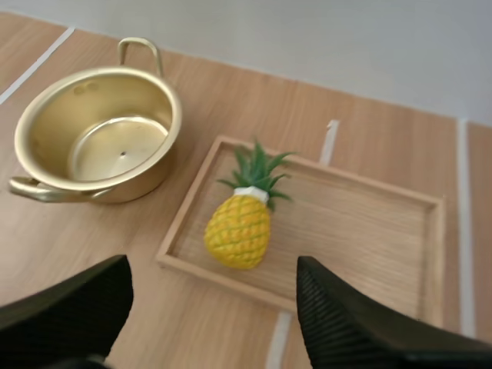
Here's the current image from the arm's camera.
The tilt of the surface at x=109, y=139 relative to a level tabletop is 5 deg.
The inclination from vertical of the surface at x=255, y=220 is 55 deg.
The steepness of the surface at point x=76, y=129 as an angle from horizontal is 84 deg.
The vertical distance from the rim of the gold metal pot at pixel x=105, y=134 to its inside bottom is 3.0 in.
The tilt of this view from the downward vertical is 30 deg.
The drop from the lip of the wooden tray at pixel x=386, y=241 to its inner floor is 0.7 in.
